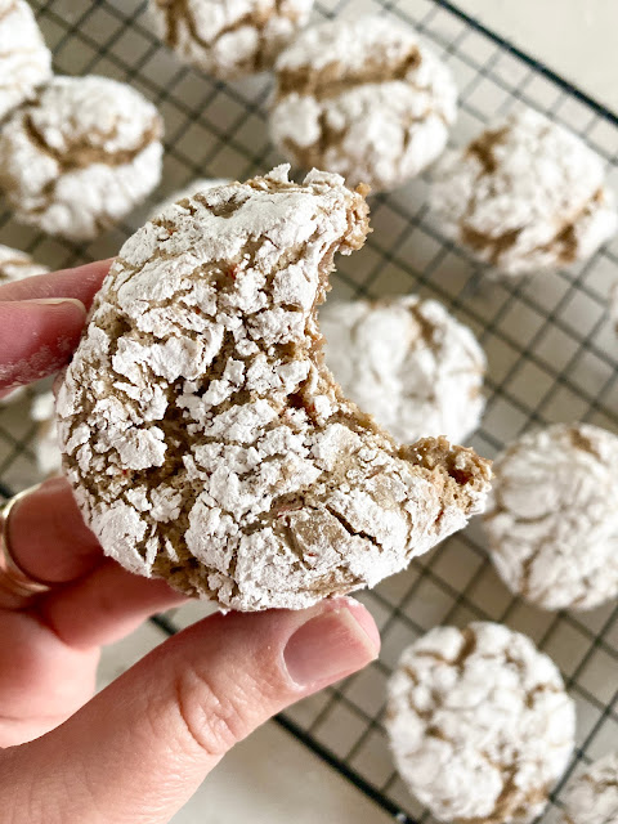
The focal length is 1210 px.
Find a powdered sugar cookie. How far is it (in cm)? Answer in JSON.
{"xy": [242, 411], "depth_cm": 16.8}
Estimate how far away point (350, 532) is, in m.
0.166
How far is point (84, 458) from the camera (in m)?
0.172
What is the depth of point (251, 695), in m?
0.183
